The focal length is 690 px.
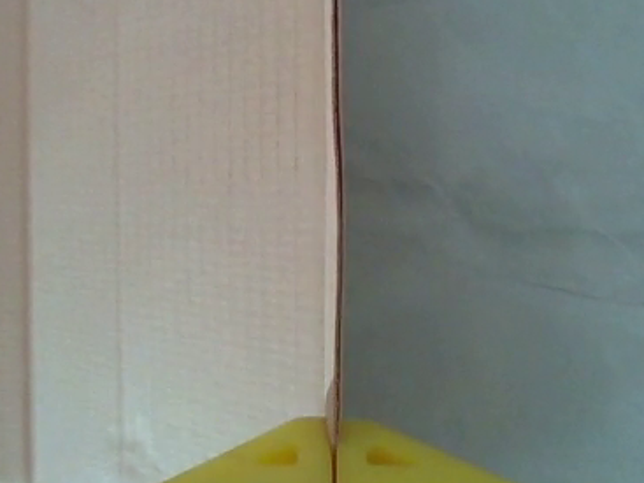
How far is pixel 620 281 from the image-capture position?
15.2cm

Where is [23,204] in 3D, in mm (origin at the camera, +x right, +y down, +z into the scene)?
(-78, -10, 179)

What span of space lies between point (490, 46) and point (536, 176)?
32mm

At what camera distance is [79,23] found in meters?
0.165

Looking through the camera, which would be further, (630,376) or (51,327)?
(51,327)

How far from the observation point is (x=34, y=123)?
176mm

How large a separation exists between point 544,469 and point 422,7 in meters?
0.109

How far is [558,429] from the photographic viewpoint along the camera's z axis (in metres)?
0.156

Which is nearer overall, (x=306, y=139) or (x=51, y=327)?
(x=306, y=139)

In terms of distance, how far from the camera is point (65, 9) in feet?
0.549

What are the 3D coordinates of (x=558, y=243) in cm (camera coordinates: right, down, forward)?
(5.3, 0.0, 15.5)

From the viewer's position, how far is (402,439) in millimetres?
85

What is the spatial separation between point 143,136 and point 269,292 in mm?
48

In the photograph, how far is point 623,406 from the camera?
0.153 m

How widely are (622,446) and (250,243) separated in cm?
9.3

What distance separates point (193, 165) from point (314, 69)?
0.035m

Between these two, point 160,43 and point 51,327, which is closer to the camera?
point 160,43

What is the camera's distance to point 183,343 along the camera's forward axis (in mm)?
153

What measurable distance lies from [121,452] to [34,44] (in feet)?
0.340

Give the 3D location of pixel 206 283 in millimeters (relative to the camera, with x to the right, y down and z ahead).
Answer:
(-25, 9, 149)

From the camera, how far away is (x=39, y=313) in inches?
6.97
